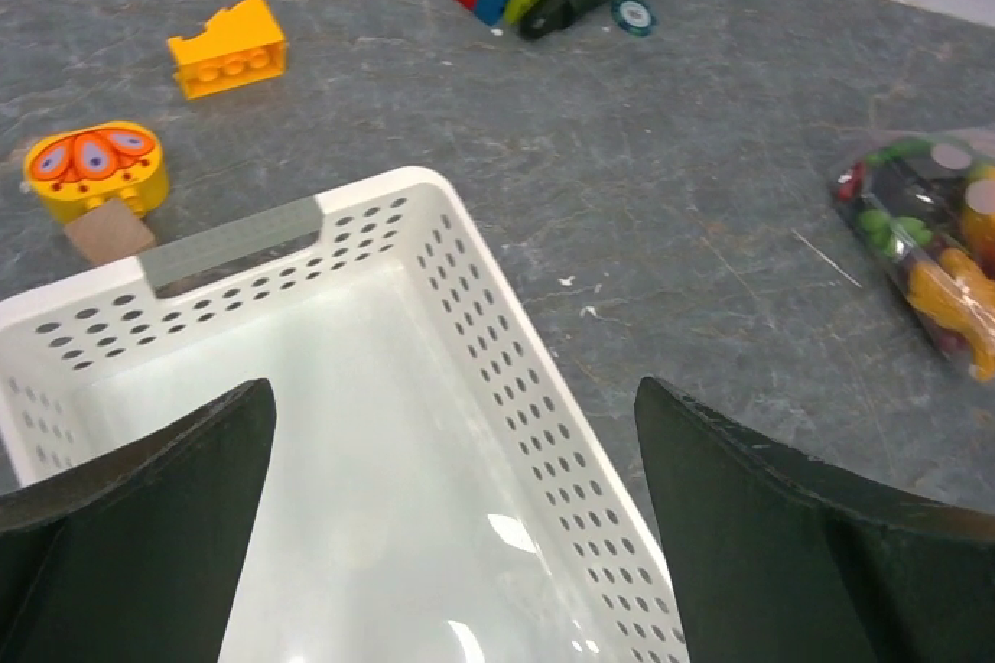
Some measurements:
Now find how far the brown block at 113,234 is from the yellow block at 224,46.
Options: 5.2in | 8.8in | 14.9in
5.2in

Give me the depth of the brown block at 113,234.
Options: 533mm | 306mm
306mm

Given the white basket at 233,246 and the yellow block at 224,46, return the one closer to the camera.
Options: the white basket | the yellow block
the white basket

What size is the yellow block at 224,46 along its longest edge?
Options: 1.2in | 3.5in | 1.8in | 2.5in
2.5in

